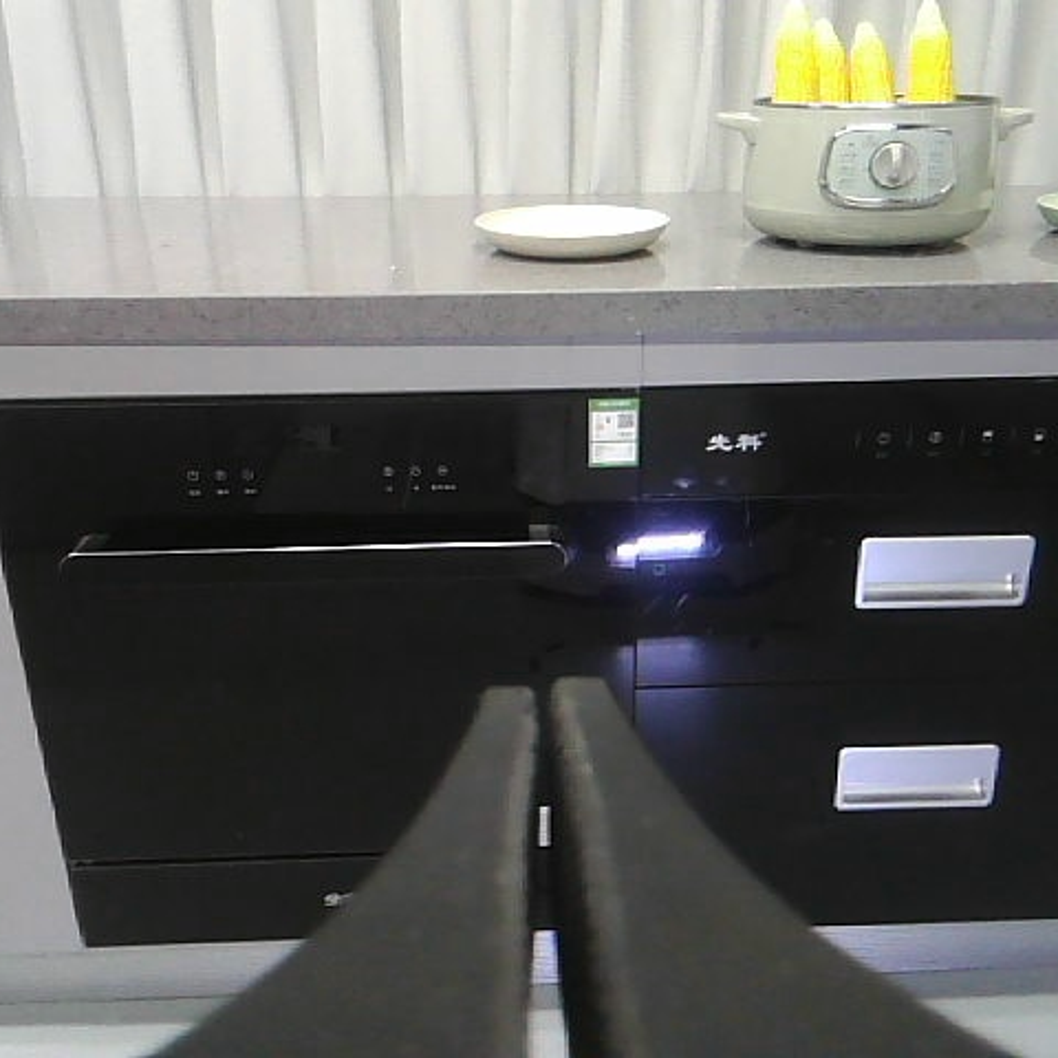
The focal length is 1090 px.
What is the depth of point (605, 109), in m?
1.449
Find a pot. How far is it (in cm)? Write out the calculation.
Location: (840, 175)
Edge pixels: (874, 104), (877, 245)
Size in pixels = sqrt((877 - 874)**2 + (245 - 104)**2) = 141 px
True size ~ 12.5 cm
Distance = focal length * true size / size in pixels = 1090 * 12.5 / 141 = 96.6 cm
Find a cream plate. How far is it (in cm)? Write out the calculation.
Location: (631, 230)
Edge pixels: (486, 235), (664, 226)
Size in pixels = sqrt((664 - 486)**2 + (235 - 226)**2) = 178 px
True size ~ 17.1 cm
Distance = focal length * true size / size in pixels = 1090 * 17.1 / 178 = 104.7 cm
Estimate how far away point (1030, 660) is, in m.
1.079
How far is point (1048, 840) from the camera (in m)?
1.167
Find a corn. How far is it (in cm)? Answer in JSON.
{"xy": [869, 67], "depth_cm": 113.9}
